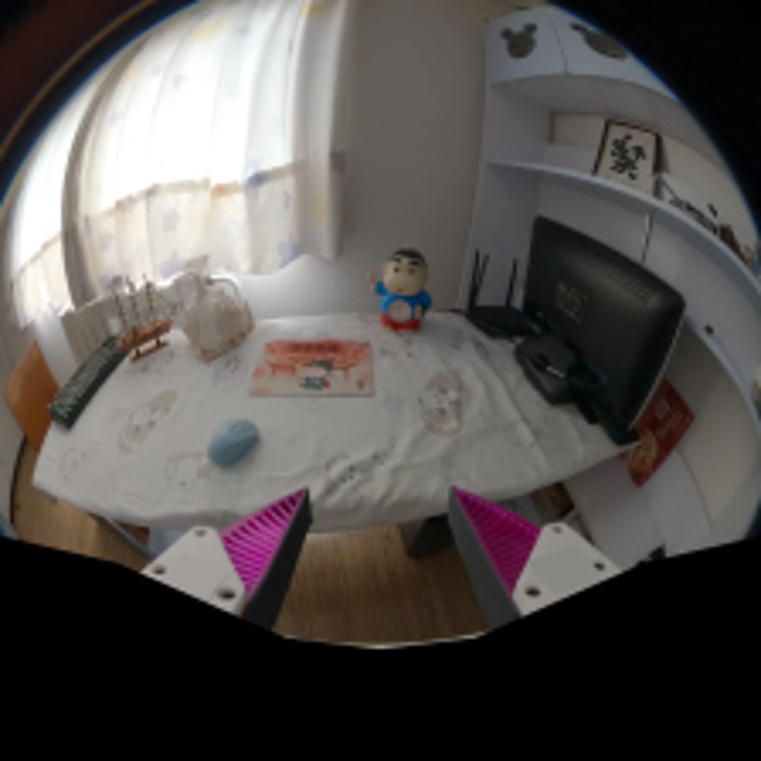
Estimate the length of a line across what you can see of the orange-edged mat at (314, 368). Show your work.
Actual span ~ 26.1 cm
Opposite edges: (256, 368), (372, 368)
Span in the image = 372 - 256 = 116 px
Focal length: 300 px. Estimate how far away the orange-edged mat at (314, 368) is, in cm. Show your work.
Distance from the camera = focal length * actual span / span in the image = 300 * 26.1 / 116 = 67.5 cm
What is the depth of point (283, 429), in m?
0.504
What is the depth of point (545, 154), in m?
0.727
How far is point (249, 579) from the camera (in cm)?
7.1
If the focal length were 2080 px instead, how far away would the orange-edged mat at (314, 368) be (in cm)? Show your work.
Distance from the camera = focal length * actual span / span in the image = 2080 * 26.1 / 116 = 468.0 cm
